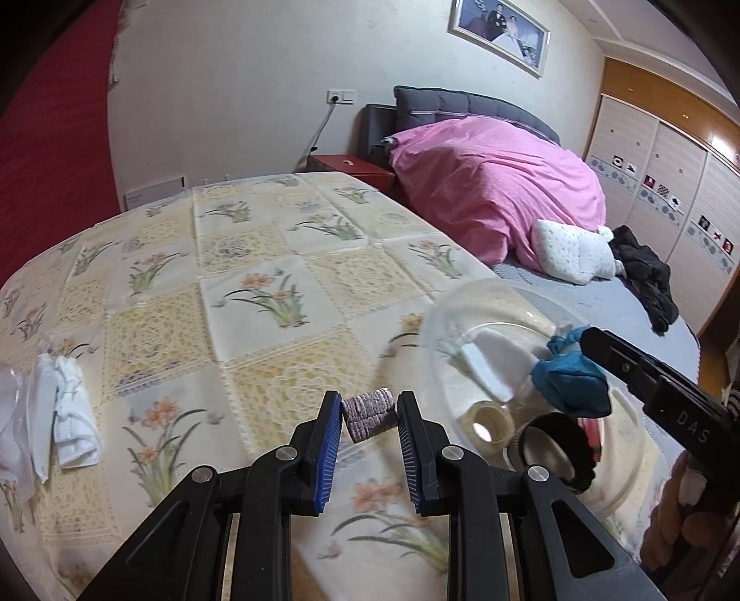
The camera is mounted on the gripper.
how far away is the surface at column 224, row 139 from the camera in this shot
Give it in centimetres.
117.5 cm
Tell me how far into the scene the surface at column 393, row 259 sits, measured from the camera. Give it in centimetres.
30.5 cm
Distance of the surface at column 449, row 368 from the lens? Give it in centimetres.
21.1 cm
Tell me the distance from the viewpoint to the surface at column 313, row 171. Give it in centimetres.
140.0 cm
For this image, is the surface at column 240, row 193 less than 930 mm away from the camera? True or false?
true
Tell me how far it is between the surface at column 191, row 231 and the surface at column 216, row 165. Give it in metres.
1.421 m
